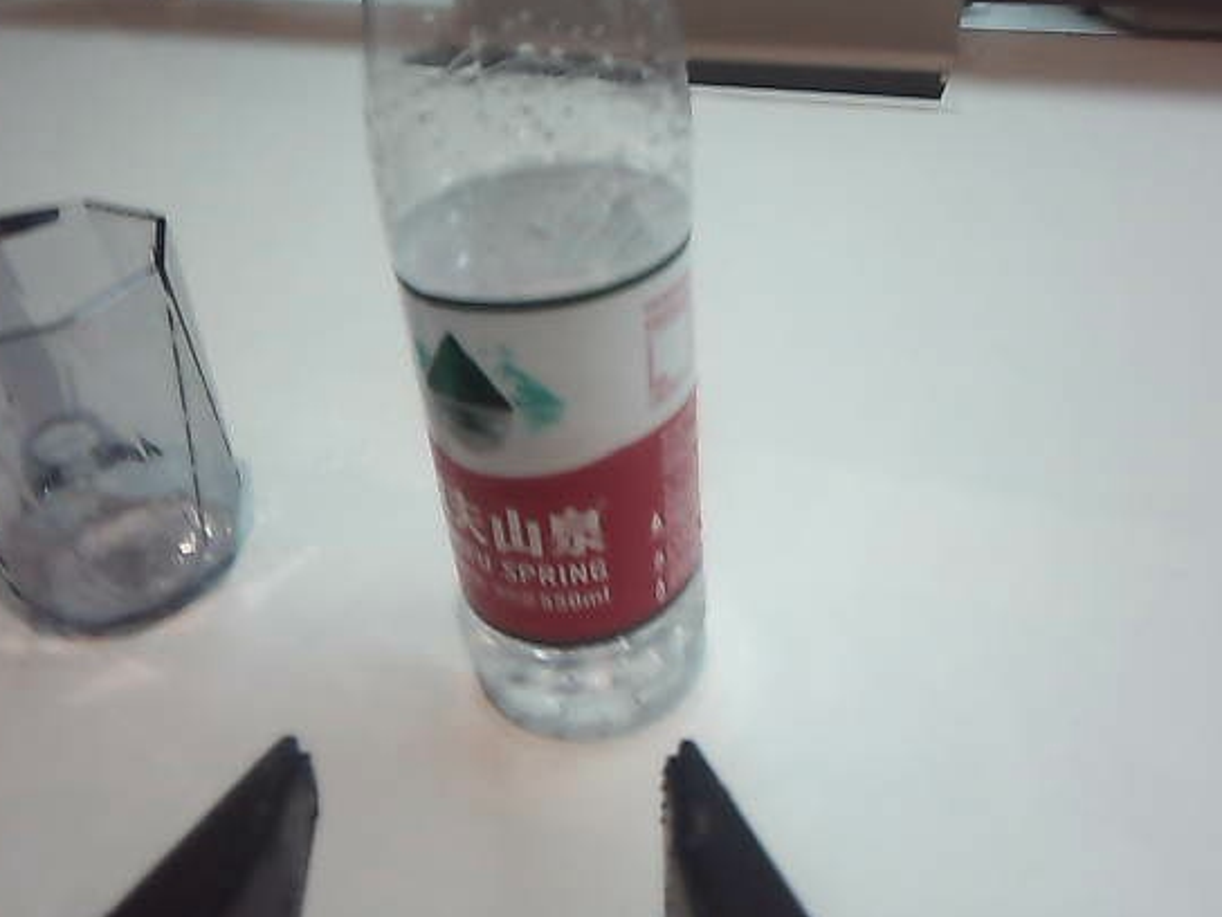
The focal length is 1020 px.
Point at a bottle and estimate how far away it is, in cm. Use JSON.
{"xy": [529, 113], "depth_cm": 17.4}
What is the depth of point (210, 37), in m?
0.826
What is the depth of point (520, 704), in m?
0.256
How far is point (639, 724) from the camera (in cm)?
25.7
